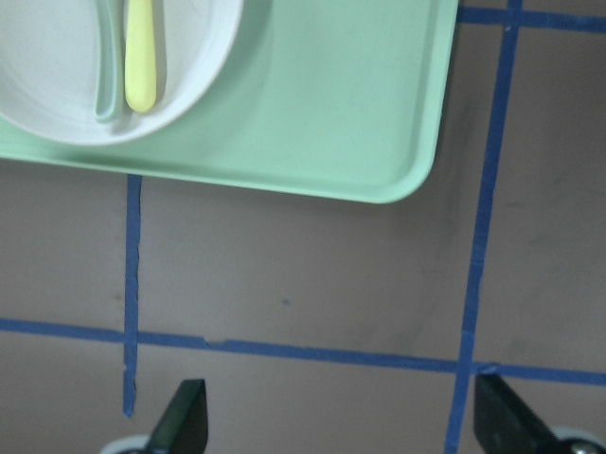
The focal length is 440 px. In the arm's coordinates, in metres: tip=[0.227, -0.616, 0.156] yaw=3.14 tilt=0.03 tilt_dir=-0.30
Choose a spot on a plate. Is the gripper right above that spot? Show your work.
Plate: at (49, 38)
Going straight down, the gripper lands at: (330, 290)
Offset right in the picture: about -0.181 m
Offset up in the picture: about 0.175 m
Picture right, in the arm's axes = (cos(yaw), sin(yaw)) = (cos(3.14), sin(3.14)) = (-1.000, 0.002)
Picture up, in the arm's axes = (-sin(yaw), cos(yaw)) = (-0.002, -1.000)
Move = offset right * picture right + offset up * picture up = -0.181 * (-1.000, 0.002) + 0.175 * (-0.002, -1.000) = (0.181, -0.175) m
New position = tip + move = (0.227, -0.616) + (0.181, -0.175) = (0.408, -0.791) m
Length of the move = sqrt(0.181^2 + (-0.175)^2) = 0.252 m
Lined up (within 0.02 m)? 0.252 >= 0.02, so no
